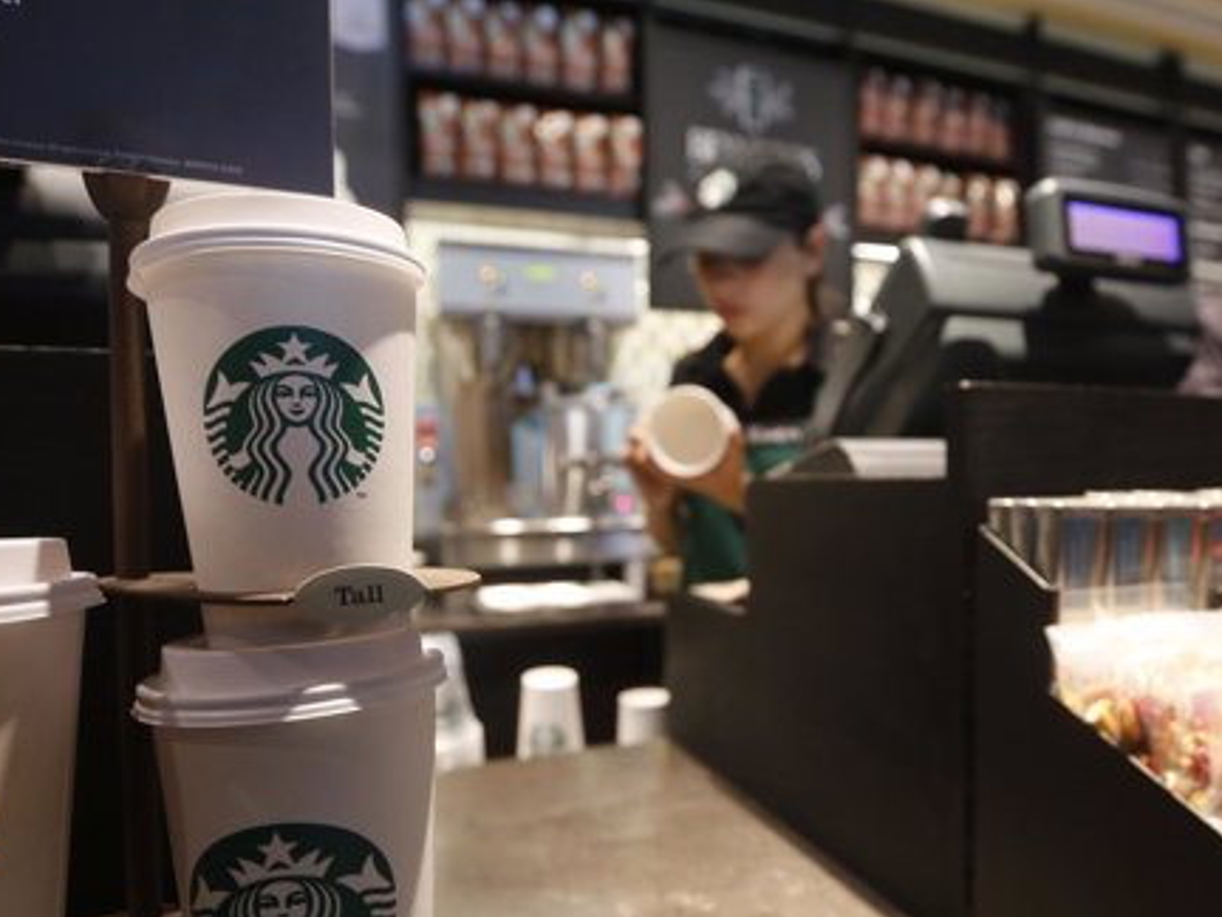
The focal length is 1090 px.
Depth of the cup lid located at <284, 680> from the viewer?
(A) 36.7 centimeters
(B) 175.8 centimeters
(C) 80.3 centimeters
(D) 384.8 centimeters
(A) 36.7 centimeters
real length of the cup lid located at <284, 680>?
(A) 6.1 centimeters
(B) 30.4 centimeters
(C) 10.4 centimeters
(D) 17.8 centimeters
(C) 10.4 centimeters
